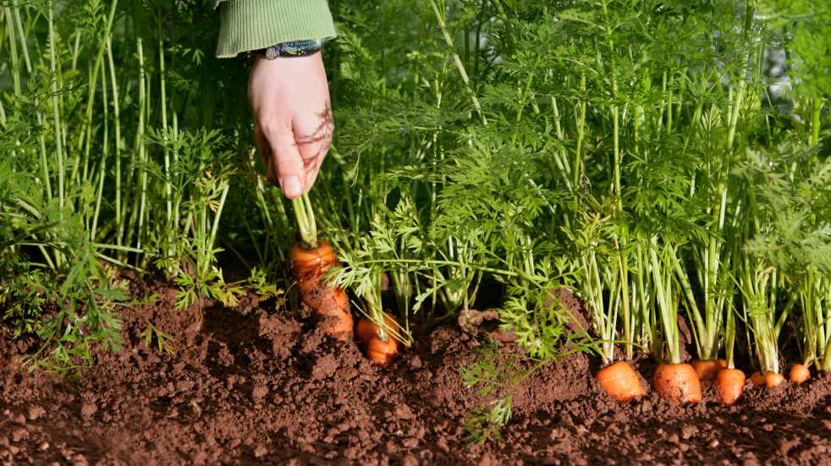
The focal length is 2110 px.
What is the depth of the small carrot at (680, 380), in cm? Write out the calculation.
Edges: (653, 382), (700, 382)
Physical span: about 4.2 cm
Span in pixels = 700 - 653 = 47 px
Depth = focal length * physical span / span in pixels = 2110 * 4.2 / 47 = 188.6 cm
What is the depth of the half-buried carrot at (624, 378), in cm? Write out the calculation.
Edges: (609, 365), (632, 400)
Physical span: about 3.8 cm
Span in pixels = sqrt((632 - 609)^2 + (400 - 365)^2) = 42 px
Depth = focal length * physical span / span in pixels = 2110 * 3.8 / 42 = 190.9 cm
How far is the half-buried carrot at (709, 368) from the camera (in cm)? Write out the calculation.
Edges: (691, 366), (726, 364)
Physical span: about 3.2 cm
Span in pixels = sqrt((726 - 691)^2 + (366 - 364)^2) = 35 px
Depth = focal length * physical span / span in pixels = 2110 * 3.2 / 35 = 192.9 cm
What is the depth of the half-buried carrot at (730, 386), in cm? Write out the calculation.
Edges: (729, 368), (729, 404)
Physical span: about 3.3 cm
Span in pixels = 404 - 368 = 36 px
Depth = focal length * physical span / span in pixels = 2110 * 3.3 / 36 = 193.4 cm
